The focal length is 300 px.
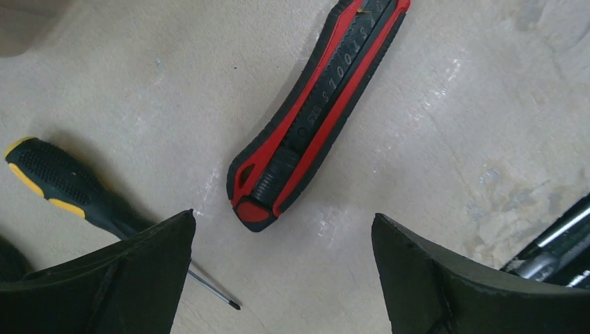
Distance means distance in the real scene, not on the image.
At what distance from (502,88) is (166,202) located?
0.665ft

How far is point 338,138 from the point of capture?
0.555 feet

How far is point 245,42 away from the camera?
0.16 meters

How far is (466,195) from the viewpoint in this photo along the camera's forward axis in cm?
17.8

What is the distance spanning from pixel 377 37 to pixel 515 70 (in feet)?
0.27

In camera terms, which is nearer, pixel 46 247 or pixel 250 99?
pixel 250 99

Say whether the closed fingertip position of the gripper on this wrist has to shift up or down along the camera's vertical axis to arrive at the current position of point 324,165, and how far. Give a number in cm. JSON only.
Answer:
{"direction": "up", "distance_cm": 2.6}

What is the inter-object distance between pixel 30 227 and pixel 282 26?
19.8cm

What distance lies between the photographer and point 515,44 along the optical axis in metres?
0.15

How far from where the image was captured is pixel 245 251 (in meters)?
0.19

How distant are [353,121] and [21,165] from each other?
0.573 ft

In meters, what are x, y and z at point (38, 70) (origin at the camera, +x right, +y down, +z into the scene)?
(-0.143, -0.054, 0.161)

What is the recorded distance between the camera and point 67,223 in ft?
0.61

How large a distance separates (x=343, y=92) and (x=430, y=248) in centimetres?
8.3

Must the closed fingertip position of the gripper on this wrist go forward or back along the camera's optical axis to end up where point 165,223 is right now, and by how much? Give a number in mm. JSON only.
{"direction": "back", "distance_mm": 25}

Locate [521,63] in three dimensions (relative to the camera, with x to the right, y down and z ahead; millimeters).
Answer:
(118, -56, 157)

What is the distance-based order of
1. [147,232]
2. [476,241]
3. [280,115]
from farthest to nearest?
[476,241] → [280,115] → [147,232]

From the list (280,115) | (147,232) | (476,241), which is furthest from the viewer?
(476,241)

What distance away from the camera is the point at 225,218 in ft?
0.60

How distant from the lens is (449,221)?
0.599ft

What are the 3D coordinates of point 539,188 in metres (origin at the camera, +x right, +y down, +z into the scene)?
(0.143, 0.012, 0.176)

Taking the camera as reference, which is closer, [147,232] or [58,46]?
[147,232]

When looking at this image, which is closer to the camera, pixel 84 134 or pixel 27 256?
pixel 84 134

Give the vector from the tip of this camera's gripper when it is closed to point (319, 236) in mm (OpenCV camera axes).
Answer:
(20, 18, 38)

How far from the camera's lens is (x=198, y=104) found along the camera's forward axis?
16.5 centimetres

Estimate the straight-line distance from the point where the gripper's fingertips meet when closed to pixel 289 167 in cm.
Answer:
2.6

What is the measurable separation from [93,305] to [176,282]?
2.05 inches
